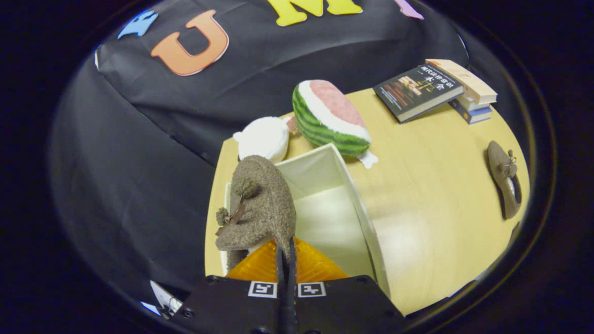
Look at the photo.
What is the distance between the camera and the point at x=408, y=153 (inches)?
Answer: 13.0
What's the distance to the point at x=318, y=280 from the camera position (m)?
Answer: 0.071
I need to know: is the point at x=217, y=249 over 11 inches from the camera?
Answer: yep
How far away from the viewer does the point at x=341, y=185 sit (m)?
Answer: 0.355
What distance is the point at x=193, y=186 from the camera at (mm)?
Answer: 767
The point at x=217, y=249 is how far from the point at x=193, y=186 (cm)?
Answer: 53.7
